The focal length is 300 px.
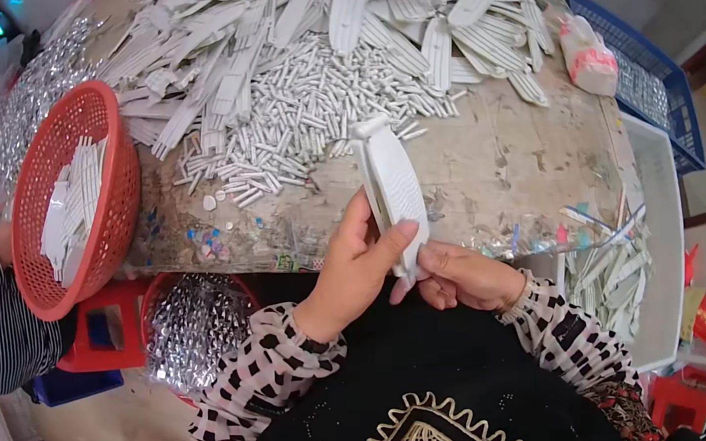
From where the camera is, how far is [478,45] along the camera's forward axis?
1.302 ft

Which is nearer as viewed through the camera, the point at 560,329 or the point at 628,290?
the point at 560,329

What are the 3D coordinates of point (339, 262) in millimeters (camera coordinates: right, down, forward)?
(-11, 34, 248)

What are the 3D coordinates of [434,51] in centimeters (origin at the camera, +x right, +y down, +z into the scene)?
(12.3, -26.6, 41.1)

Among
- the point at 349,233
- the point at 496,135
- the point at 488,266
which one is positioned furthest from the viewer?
the point at 496,135

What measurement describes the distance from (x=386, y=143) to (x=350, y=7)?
1.049 feet

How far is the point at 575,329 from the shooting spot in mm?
260

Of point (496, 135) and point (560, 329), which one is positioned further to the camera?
point (496, 135)

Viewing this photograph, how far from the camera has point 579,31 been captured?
371mm

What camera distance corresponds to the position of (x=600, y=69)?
1.123ft

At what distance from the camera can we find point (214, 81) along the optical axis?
392 mm

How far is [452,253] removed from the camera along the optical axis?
1.027 feet

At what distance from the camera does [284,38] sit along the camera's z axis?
401mm

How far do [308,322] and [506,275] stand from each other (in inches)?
7.97

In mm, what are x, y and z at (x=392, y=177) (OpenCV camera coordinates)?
(32, -35, 245)

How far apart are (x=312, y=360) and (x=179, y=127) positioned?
14.51 inches

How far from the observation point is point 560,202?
37.9 cm

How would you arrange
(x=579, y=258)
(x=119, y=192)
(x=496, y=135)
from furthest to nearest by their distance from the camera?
(x=579, y=258) → (x=496, y=135) → (x=119, y=192)

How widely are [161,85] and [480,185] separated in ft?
1.598

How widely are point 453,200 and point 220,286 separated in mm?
755

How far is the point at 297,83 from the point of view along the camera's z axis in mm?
399

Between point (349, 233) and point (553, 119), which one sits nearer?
point (349, 233)

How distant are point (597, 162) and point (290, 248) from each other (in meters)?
0.514
